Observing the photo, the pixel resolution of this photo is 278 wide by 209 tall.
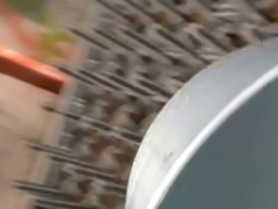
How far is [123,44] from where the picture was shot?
0.49 meters

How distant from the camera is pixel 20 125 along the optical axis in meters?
0.60

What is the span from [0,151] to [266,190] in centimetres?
52.8

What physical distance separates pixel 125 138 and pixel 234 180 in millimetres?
318

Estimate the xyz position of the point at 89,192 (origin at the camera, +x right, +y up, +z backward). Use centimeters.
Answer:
(-6.1, -10.8, -46.2)

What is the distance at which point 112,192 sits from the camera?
1.426ft

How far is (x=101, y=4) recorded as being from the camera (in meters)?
0.55

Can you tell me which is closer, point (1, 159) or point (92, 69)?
point (92, 69)

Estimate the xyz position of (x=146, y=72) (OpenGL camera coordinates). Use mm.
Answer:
(8, 38, -452)

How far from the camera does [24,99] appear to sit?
1.971 ft

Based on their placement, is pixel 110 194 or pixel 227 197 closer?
pixel 227 197

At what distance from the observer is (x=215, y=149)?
125mm

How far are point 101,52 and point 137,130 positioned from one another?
0.475 ft

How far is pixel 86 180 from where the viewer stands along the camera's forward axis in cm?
47.3

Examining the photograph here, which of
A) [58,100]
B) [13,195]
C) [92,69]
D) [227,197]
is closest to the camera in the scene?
[227,197]

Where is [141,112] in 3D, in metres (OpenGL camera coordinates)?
(0.003, -0.009, -0.439)

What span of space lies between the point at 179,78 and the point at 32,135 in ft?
1.03

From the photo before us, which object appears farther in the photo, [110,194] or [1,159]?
[1,159]

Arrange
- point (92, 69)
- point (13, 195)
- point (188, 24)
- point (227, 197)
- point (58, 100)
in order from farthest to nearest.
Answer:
1. point (13, 195)
2. point (58, 100)
3. point (92, 69)
4. point (188, 24)
5. point (227, 197)

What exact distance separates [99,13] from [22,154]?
26.4cm

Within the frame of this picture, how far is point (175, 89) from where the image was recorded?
0.41m

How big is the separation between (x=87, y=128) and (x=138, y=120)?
3.70 inches

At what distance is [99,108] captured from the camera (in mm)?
494
